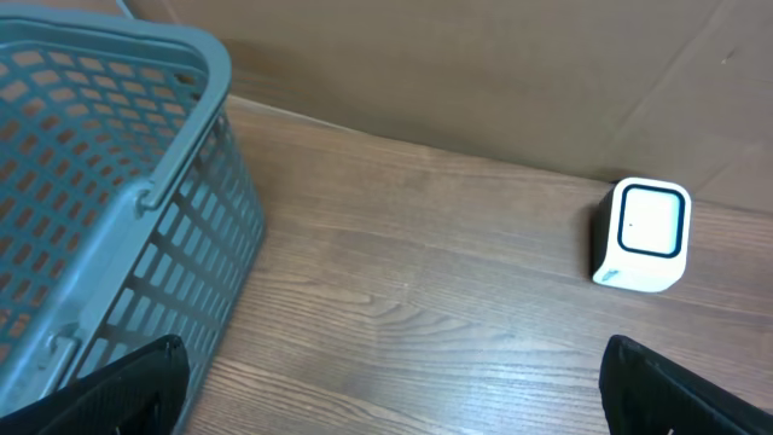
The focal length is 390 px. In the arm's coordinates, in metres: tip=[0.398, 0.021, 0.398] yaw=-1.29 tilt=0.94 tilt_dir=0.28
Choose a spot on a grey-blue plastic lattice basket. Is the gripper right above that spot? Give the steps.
Grey-blue plastic lattice basket: pixel (153, 276)
Going straight down, the gripper lands at: (388, 408)
Offset right in the image ≈ -0.186 m
Offset up in the image ≈ 0.088 m
Image right, in the arm's axes = (cos(yaw), sin(yaw)) = (cos(-1.29), sin(-1.29)) = (0.277, -0.961)
Image up, in the arm's axes = (-sin(yaw), cos(yaw)) = (0.961, 0.277)
Move = offset right · image right + offset up · image up = -0.186 · (0.277, -0.961) + 0.088 · (0.961, 0.277) = (0.033, 0.203) m
Target = tip + move = (0.398, 0.021) + (0.033, 0.203) = (0.431, 0.224) m
Length of the move = √(0.033² + 0.203²) = 0.206 m
Lined up (within 0.02 m)? 0.206 ≥ 0.02, so no
